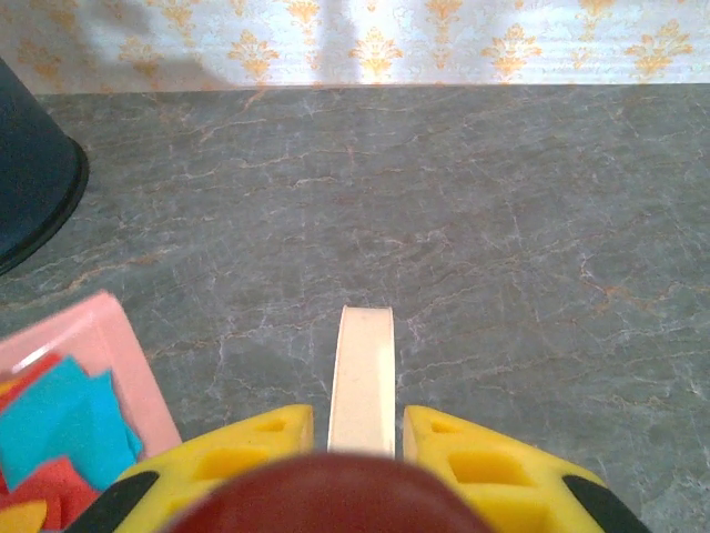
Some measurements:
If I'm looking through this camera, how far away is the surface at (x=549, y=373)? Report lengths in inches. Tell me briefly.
Roughly 11.7 in from the viewpoint.
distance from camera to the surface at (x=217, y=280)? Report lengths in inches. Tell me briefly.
The surface at (x=217, y=280) sits about 14.5 in away.
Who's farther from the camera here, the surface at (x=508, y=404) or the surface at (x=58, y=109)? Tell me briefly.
The surface at (x=58, y=109) is further away.
